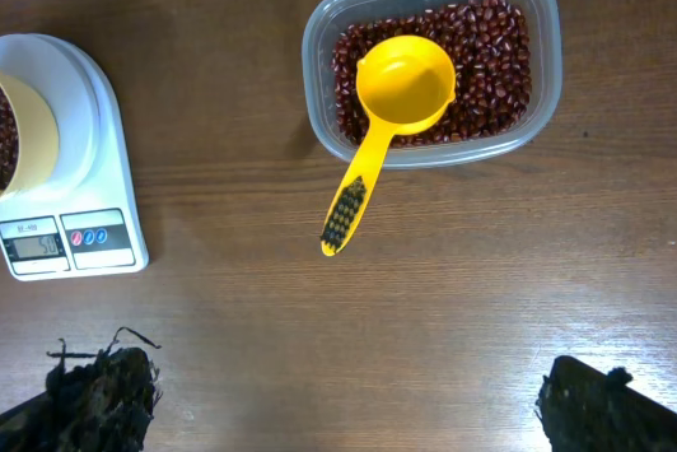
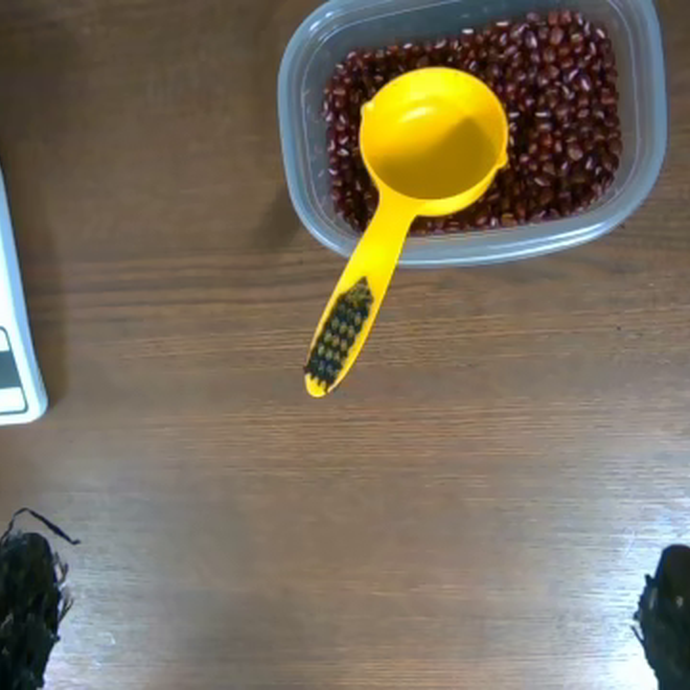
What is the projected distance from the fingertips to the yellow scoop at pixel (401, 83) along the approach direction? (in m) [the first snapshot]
0.222
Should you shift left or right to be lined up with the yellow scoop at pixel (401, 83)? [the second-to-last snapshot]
right
